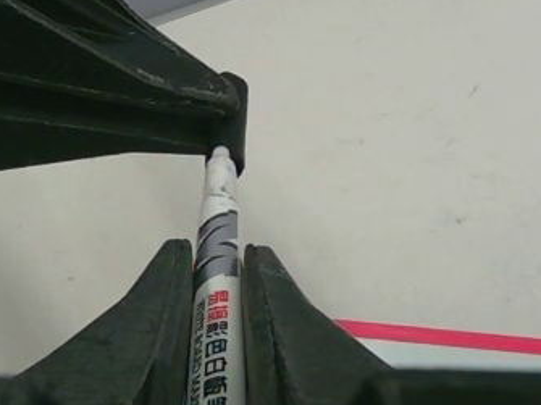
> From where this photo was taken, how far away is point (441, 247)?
Its depth is about 50.8 cm.
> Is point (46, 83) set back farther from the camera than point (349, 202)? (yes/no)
No.
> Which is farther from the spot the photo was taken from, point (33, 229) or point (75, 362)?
Point (33, 229) is further away.
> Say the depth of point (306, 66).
I'd say 59.8 cm.
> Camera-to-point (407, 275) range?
It's about 49.4 cm away.
